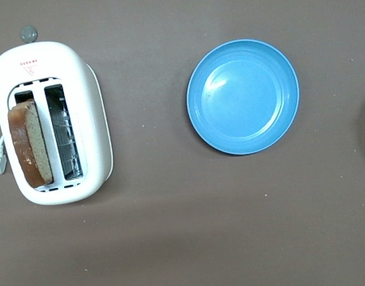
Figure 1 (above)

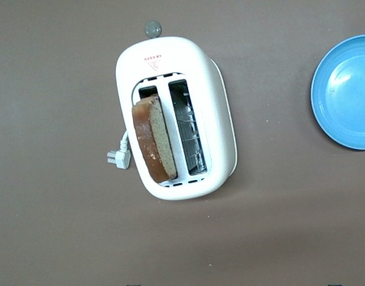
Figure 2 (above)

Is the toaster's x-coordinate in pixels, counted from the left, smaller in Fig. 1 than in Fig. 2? yes
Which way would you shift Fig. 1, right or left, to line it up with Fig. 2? right
